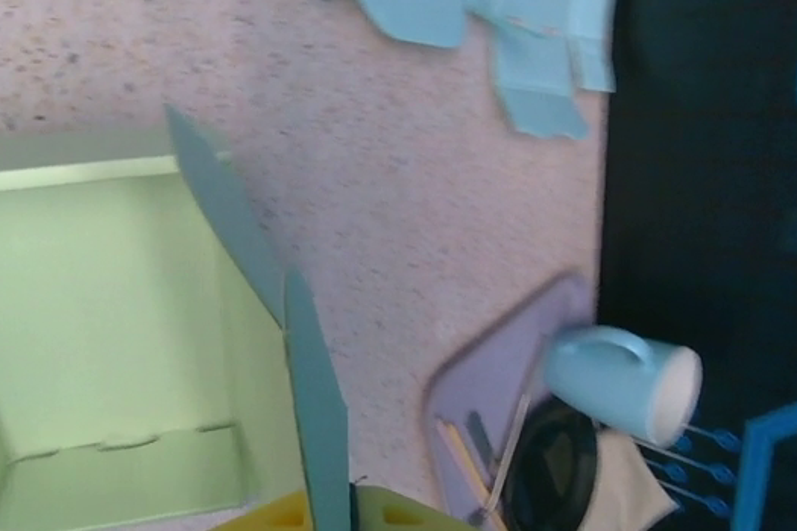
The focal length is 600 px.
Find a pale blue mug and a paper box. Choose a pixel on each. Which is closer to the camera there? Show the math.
Pale blue mug: pixel (633, 383), depth ≈ 45.9 cm
Paper box: pixel (108, 337), depth ≈ 23.1 cm
Compare the depths: 23.1 < 45.9
Answer: paper box
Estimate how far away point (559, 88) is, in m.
0.450
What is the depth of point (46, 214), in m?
0.210
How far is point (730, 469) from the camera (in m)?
0.538
